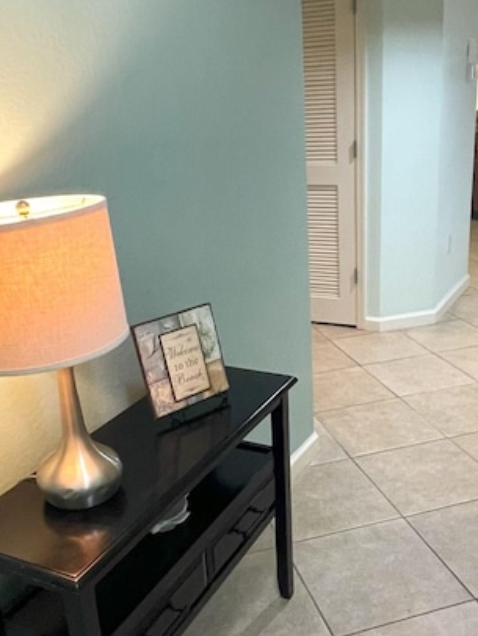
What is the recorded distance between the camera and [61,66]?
59.5 inches

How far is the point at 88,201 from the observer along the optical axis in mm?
1361

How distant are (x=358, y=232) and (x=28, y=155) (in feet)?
9.22

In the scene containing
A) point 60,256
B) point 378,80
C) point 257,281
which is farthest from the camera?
point 378,80

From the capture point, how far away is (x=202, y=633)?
77.5 inches

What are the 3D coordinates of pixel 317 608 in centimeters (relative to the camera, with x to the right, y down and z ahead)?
(23, 87, 203)

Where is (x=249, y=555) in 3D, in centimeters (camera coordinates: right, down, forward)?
(4, 80, 231)

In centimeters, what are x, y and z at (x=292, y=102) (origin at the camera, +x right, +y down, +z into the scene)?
(19, -73, 246)

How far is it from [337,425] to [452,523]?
83 cm

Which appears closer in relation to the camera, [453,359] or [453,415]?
[453,415]

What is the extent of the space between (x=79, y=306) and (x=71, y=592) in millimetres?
480

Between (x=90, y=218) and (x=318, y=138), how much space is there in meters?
2.99

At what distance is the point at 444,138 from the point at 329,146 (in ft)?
2.27

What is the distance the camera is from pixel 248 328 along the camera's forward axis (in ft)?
7.62

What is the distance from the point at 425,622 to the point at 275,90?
171cm

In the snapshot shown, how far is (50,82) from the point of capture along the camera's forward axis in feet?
4.88

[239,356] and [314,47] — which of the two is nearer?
[239,356]

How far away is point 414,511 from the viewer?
246 centimetres

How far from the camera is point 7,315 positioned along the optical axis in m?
1.11

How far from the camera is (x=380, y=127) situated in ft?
12.5

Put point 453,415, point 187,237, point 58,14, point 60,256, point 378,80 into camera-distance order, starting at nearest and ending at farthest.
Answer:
point 60,256 → point 58,14 → point 187,237 → point 453,415 → point 378,80

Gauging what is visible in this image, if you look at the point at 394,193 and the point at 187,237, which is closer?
the point at 187,237

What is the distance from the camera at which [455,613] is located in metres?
1.97
